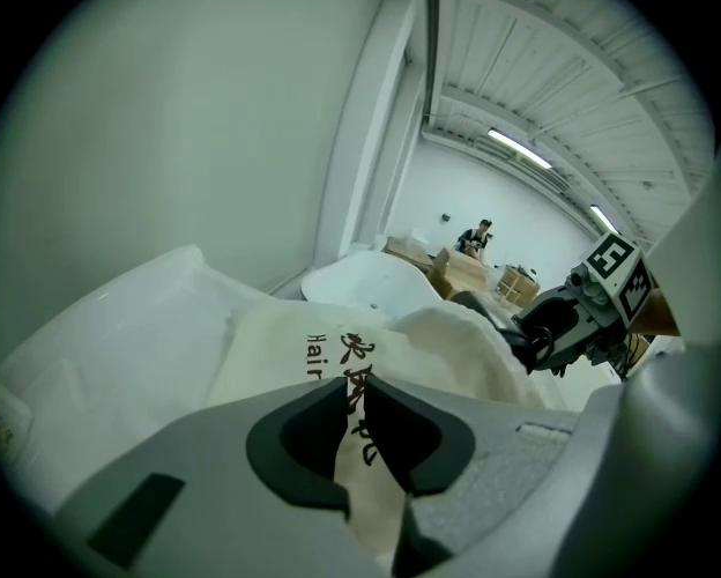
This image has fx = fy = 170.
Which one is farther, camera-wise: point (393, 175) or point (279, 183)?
point (393, 175)
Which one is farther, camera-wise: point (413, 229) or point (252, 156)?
point (413, 229)
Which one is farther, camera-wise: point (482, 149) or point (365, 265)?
point (482, 149)
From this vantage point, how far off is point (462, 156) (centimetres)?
277cm
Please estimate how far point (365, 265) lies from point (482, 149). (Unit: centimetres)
356cm
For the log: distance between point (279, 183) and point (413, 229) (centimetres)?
354cm
